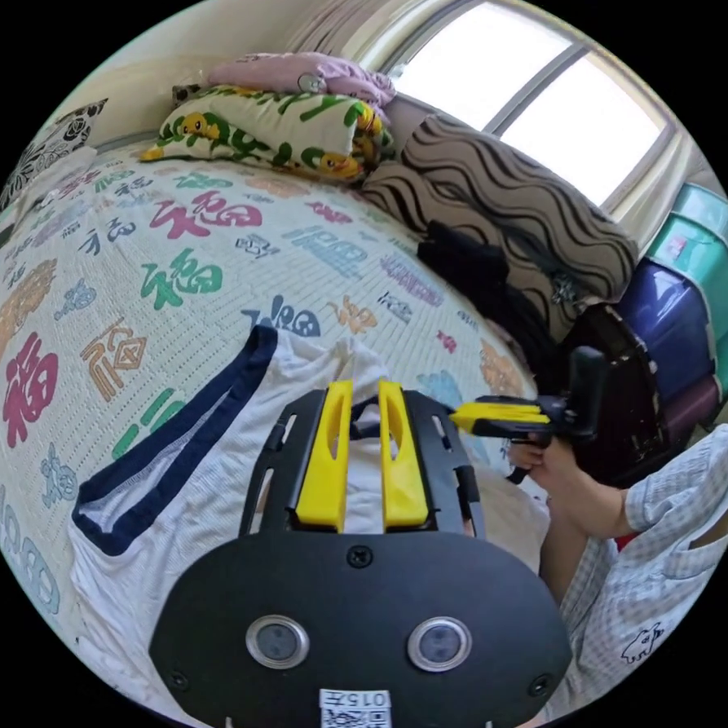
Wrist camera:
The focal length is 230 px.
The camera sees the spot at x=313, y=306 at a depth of 272mm.
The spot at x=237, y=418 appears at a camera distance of 165mm.
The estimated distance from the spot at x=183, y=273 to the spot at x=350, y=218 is 447mm.
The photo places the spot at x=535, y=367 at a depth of 505mm.
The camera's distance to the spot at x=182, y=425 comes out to 139mm.
